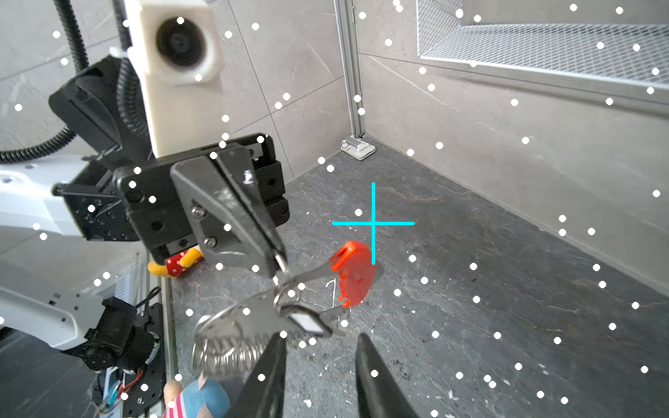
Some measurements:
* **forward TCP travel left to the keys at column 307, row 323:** 1.4 cm
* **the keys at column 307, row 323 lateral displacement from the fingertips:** 0.5 cm to the left
